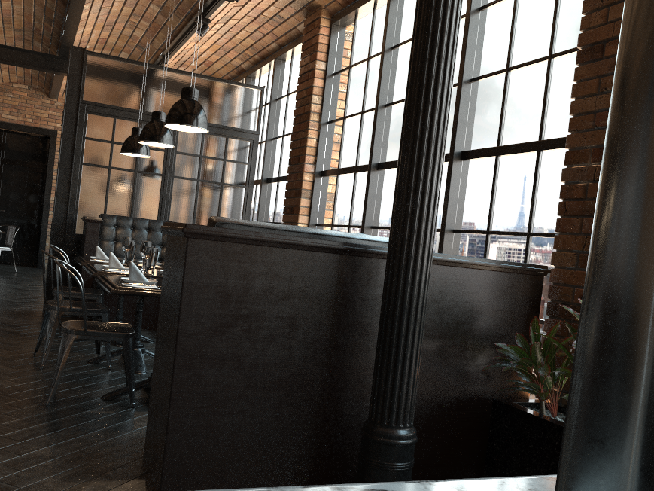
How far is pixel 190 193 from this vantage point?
328 inches

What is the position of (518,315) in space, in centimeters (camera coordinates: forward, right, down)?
(352, 100, 37)

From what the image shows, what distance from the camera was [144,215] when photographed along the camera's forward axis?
26.6 feet

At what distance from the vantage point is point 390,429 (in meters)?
2.87

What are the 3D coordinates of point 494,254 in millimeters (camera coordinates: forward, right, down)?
(4371, 1086, 57)

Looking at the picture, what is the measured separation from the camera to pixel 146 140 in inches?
205

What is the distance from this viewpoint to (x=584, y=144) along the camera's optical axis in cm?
349

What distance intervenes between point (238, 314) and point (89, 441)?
3.86ft

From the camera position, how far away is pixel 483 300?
3.43 meters

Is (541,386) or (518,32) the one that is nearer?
(541,386)

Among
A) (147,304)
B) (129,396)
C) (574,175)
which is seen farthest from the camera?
(147,304)

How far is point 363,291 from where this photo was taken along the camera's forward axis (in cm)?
313

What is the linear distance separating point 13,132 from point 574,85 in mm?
12747

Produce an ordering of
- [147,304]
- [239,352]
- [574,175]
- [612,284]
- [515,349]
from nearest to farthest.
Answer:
[612,284] → [239,352] → [515,349] → [574,175] → [147,304]

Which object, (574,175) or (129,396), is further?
(129,396)

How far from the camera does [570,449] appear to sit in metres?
0.28

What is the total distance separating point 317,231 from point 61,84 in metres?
10.4

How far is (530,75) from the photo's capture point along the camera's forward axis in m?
4.24

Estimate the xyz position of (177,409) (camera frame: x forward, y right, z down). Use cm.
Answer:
(279, -63, 69)

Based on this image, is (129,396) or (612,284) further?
(129,396)

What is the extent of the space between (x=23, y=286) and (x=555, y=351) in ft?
29.2

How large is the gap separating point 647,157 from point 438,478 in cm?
335

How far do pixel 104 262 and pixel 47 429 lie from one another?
266 centimetres
